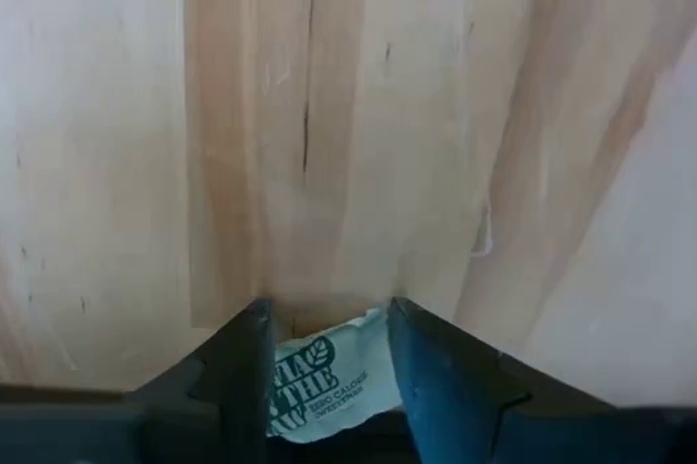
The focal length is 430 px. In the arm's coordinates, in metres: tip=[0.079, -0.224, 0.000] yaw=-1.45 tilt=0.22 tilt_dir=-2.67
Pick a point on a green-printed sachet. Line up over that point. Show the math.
Green-printed sachet: pixel (323, 384)
Where the gripper would land: (333, 311)
Gap right in the image ≈ -0.003 m
Gap up in the image ≈ -0.023 m
Image right, in the arm's axes = (cos(yaw), sin(yaw)) = (cos(-1.45), sin(-1.45)) = (0.121, -0.993)
Image up, in the arm's axes = (-sin(yaw), cos(yaw)) = (0.993, 0.121)
Move = gap right × image right + gap up × image up = -0.003 × (0.121, -0.993) + (-0.023) × (0.993, 0.121) = (-0.023, 0.000) m
Goal = tip + move = (0.079, -0.224) + (-0.023, 0.000) = (0.056, -0.224) m
Length of the move = √((-0.023)² + 0.000²) = 0.023 m
Already lined up (within 0.02 m)? 0.023 ≥ 0.02, so no
